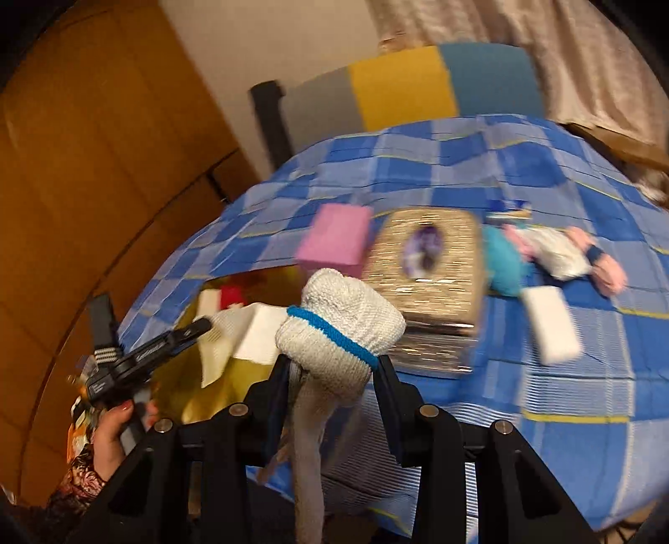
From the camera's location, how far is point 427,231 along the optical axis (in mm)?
249

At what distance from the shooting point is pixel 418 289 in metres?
0.206

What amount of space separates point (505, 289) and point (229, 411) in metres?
0.314

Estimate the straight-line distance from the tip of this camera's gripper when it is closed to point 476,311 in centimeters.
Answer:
12.5

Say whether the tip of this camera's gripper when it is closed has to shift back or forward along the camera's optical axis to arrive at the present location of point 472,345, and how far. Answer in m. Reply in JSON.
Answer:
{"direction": "forward", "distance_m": 0.055}

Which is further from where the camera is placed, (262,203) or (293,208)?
(262,203)

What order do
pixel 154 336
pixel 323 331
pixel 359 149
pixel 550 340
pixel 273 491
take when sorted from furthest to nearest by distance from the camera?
1. pixel 359 149
2. pixel 154 336
3. pixel 273 491
4. pixel 550 340
5. pixel 323 331

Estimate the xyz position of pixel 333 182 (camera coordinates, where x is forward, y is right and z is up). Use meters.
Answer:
(0.682, 0.005, 0.313)

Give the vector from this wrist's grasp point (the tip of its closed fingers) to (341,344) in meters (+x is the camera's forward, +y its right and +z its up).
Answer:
(-0.026, 0.003, 0.016)

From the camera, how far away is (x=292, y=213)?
0.651 m

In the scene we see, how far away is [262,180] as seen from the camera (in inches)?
62.54

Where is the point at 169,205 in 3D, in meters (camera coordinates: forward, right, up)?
(1.015, -0.791, 0.425)

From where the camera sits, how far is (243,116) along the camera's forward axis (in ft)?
4.065

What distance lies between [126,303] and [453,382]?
115.5 cm

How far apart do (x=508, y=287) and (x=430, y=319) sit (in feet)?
0.517

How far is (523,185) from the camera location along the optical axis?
0.405 meters

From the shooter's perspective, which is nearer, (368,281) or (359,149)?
(368,281)

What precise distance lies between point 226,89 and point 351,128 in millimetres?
919

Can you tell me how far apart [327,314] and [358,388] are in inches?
1.36

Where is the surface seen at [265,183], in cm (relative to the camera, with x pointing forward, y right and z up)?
(89.5, -25.3, 41.8)

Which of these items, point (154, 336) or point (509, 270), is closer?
point (509, 270)

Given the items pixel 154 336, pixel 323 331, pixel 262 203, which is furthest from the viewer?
pixel 262 203

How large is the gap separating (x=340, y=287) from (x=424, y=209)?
0.722 feet

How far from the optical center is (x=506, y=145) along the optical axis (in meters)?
0.459

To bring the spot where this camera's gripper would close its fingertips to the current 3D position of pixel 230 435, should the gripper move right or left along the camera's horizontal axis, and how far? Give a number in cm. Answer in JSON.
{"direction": "left", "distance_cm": 3.1}

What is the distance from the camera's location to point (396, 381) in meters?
0.093

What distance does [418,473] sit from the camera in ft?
0.568
